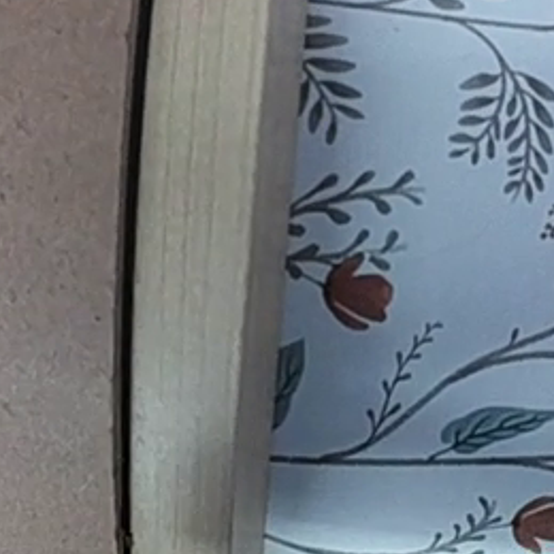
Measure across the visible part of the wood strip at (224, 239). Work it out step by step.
Real span ~ 2.4 cm
Opposite edges: (136, 232), (285, 244)
Apparent span = sqrt((285 - 136)**2 + (244 - 232)**2) = 149 px
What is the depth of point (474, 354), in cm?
12.3
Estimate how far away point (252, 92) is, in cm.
10.0
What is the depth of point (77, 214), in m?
0.113
